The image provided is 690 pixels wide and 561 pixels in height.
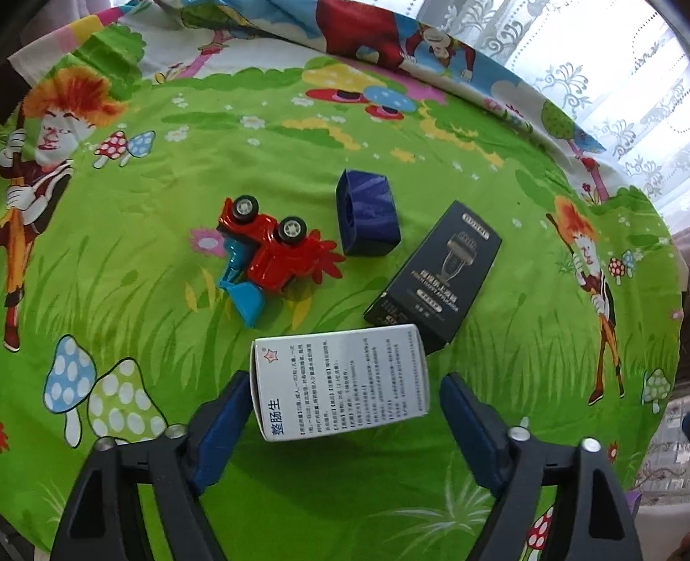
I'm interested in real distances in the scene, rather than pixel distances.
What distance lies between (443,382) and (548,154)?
42.3 cm

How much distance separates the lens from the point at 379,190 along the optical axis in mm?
159

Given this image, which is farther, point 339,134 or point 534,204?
point 534,204

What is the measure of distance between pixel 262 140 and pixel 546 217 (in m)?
0.29

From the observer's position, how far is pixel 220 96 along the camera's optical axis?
0.653ft

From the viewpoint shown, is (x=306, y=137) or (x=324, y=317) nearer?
(x=324, y=317)

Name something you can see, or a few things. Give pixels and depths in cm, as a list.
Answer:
- dark shaver box (436, 275): 12.9 cm
- blue scoop (248, 302): 12.6 cm
- green cartoon cloth (123, 280): 12.8 cm

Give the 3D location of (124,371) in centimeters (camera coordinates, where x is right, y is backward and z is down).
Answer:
(-11.9, -11.1, 4.6)

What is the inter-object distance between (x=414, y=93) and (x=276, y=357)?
0.31 m

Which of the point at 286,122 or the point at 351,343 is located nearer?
the point at 351,343

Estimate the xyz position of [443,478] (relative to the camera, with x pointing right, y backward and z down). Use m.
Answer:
(0.059, -0.129, 0.116)

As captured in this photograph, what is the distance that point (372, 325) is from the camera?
0.15 m

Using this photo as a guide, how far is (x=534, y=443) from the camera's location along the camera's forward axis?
61 mm

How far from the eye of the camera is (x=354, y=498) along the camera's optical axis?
11.6 cm

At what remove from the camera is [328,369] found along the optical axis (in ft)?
0.33

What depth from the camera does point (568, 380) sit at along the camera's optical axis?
17.8cm

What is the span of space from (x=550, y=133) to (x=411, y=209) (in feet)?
1.25

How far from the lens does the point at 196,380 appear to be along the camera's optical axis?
0.12m
